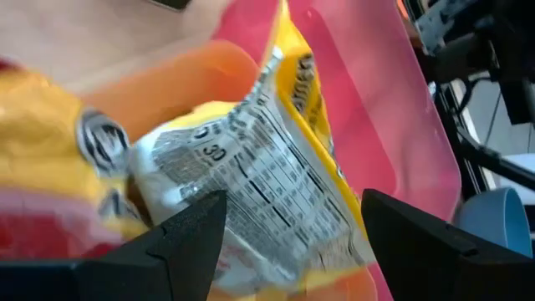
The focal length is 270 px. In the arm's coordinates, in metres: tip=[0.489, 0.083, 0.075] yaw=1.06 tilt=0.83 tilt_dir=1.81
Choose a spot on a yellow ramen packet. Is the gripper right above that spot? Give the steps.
Yellow ramen packet: at (63, 145)
Spot straight below the gripper: (287, 200)
Gap right in the picture ≈ -0.076 m
Gap up in the picture ≈ 0.013 m
Picture right, in the arm's axes = (cos(yaw), sin(yaw)) = (cos(1.06), sin(1.06)) = (0.489, 0.872)
Picture up, in the arm's axes = (-sin(yaw), cos(yaw)) = (-0.872, 0.489)
Move = gap right · picture right + gap up · picture up = -0.076 · (0.489, 0.872) + 0.013 · (-0.872, 0.489) = (-0.048, -0.060) m
Target = tip + move = (0.489, 0.083) + (-0.048, -0.060) = (0.441, 0.023) m
Distance to move = √((-0.048)² + (-0.060)²) = 0.077 m
Lined up (within 0.02 m)? 0.077 ≥ 0.02, so no
